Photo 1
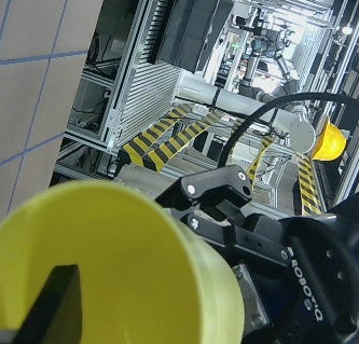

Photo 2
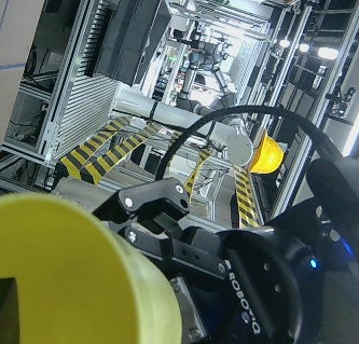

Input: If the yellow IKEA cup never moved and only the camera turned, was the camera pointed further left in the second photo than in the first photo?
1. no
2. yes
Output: 1
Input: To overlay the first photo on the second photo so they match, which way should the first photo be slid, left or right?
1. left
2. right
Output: 1
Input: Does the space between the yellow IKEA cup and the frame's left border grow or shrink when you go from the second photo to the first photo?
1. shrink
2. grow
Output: 2
